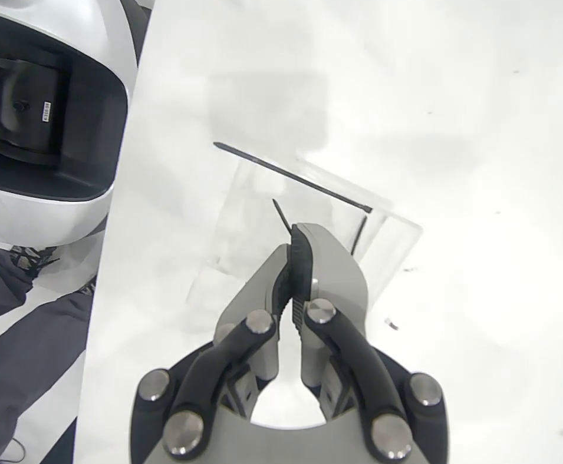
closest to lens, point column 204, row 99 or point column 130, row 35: point column 204, row 99
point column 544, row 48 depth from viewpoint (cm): 14
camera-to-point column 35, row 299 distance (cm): 108
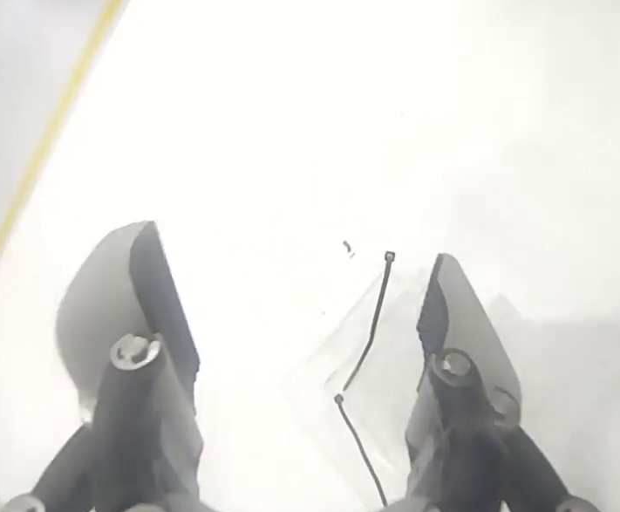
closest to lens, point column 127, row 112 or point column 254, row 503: point column 254, row 503
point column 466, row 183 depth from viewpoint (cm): 23
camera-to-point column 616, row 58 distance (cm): 20
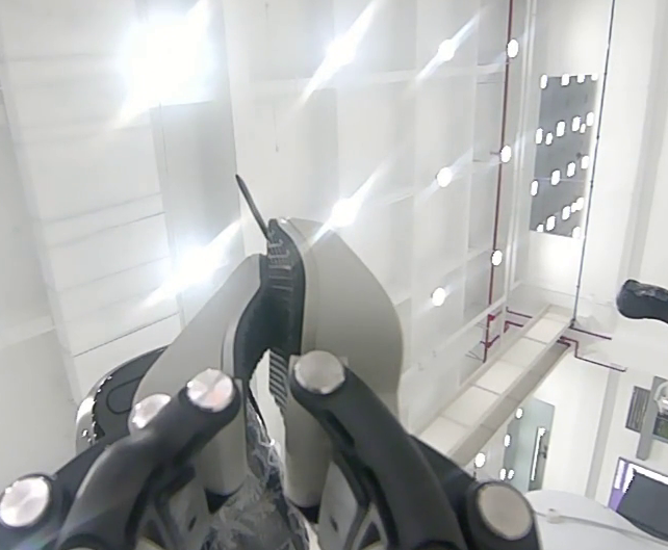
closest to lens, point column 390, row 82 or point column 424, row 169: point column 390, row 82
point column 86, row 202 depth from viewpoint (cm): 416
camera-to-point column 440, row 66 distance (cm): 839
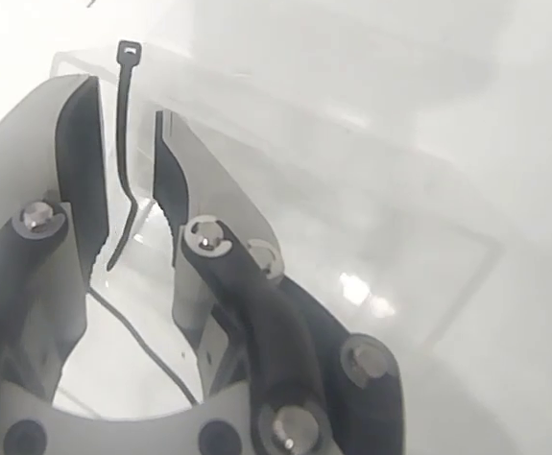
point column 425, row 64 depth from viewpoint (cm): 12
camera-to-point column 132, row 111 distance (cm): 14
